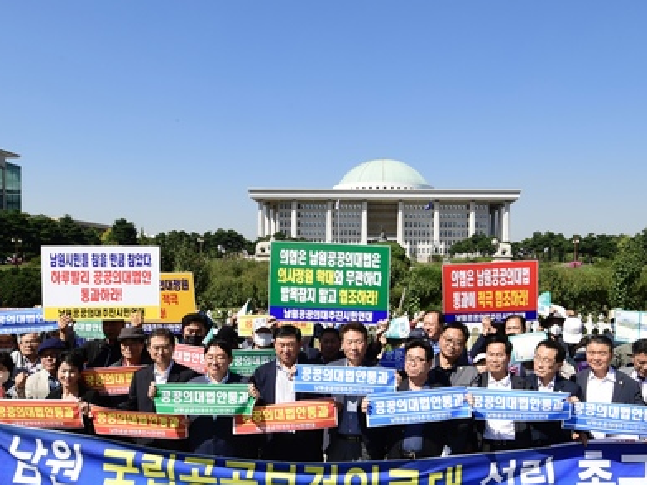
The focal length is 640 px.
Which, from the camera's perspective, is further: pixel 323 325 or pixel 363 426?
pixel 323 325

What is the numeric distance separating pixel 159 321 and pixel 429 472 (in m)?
5.78

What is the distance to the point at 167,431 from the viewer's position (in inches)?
188

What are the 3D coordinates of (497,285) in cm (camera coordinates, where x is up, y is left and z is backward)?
(-56, -223, -807)

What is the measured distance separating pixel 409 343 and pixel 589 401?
4.62 feet

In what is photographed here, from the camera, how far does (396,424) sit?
457 cm

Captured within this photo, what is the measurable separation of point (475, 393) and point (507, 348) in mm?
627

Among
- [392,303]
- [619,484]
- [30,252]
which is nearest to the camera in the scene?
[619,484]

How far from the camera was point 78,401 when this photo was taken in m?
4.93

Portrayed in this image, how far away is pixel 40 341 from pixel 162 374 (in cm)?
252

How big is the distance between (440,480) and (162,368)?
2.32 metres

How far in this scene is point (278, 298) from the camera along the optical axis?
721cm

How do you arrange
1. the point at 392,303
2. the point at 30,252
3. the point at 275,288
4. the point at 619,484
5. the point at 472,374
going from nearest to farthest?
the point at 619,484, the point at 472,374, the point at 275,288, the point at 392,303, the point at 30,252

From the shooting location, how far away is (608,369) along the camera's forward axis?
468 centimetres

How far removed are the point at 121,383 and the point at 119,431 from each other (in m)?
0.63

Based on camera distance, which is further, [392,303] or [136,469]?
[392,303]

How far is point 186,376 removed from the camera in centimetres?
514

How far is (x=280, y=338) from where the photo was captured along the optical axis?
195 inches

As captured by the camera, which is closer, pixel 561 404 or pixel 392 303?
pixel 561 404

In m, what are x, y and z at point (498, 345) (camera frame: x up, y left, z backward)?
(-0.78, -1.33, -4.75)

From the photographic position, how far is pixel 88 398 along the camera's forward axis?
16.9ft

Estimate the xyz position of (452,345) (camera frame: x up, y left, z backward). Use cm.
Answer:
(-90, -113, -548)

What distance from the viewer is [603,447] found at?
4.29 metres
